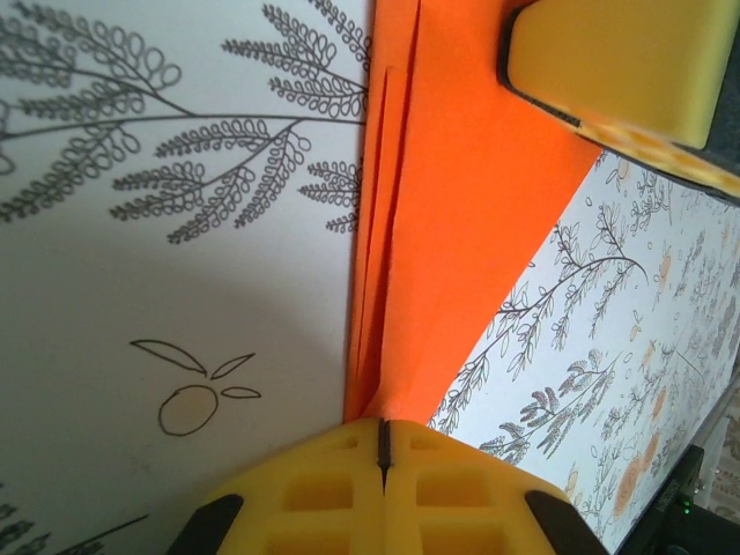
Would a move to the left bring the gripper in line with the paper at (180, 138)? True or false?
True.
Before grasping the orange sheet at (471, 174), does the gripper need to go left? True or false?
False.
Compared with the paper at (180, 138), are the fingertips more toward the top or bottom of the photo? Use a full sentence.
The fingertips are nearer the bottom of the photo than the paper at (180, 138).
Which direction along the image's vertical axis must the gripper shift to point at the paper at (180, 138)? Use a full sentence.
Pointing the TCP at the paper at (180, 138) means moving it in the image up.
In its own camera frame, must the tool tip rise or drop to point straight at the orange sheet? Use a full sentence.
Seen from the hand camera, aiming at the orange sheet calls for a shift up.
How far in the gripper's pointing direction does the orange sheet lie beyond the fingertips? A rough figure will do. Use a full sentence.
Along where the gripper points, the separation between its tips and the orange sheet is 3 cm.
